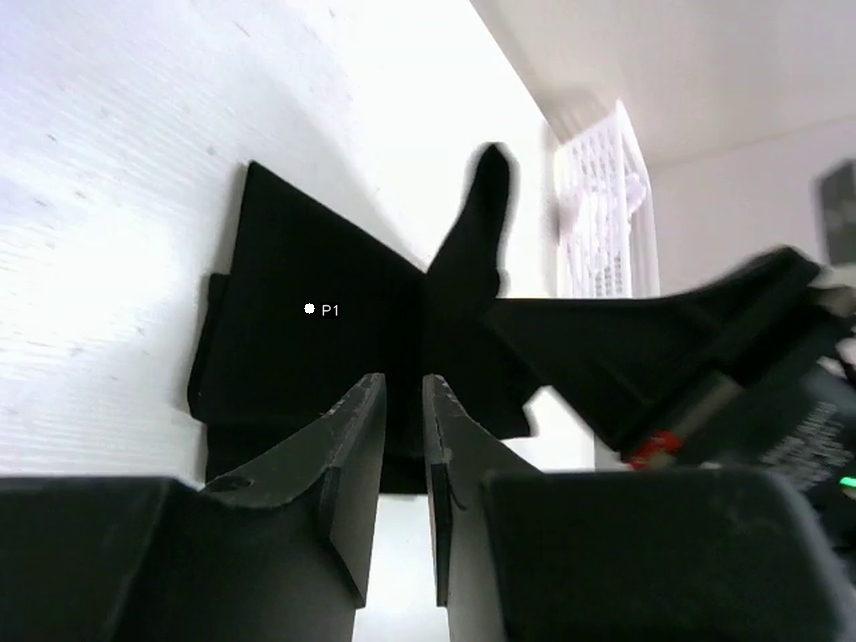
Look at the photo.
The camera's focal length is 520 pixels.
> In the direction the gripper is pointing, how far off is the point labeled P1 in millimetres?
Around 132 millimetres.
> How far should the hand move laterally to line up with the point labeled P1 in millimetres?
Left: 62 millimetres.
